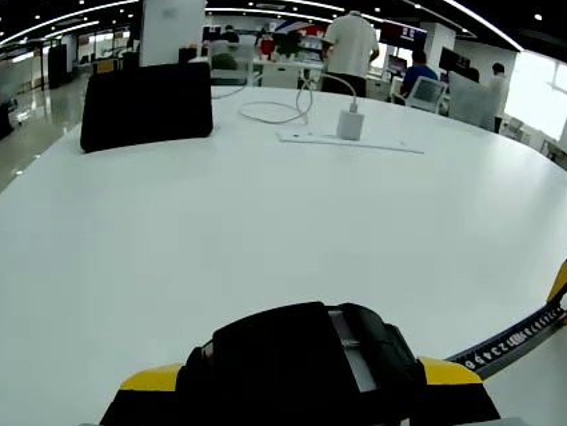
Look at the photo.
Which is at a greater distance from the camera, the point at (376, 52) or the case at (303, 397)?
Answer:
the point at (376, 52)
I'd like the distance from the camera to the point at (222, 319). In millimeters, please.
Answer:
~168 millimeters
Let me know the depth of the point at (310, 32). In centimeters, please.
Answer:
~537.6 centimeters
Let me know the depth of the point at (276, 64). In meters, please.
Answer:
~2.863 meters
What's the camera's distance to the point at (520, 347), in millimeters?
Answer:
~140 millimeters
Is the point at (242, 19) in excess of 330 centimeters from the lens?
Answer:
yep
